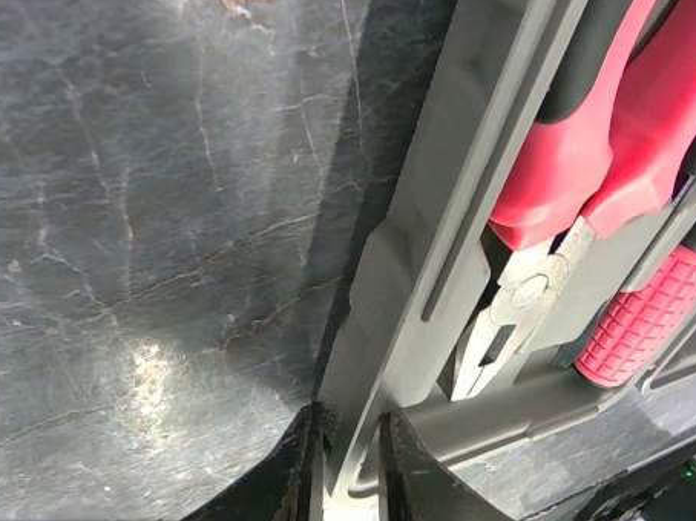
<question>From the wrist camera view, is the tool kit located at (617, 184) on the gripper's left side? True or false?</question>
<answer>false</answer>
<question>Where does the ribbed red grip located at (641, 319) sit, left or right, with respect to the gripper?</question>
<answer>right</answer>
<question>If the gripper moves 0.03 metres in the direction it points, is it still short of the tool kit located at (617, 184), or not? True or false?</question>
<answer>false</answer>
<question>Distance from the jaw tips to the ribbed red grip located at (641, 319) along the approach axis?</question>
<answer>about 1.4 inches</answer>
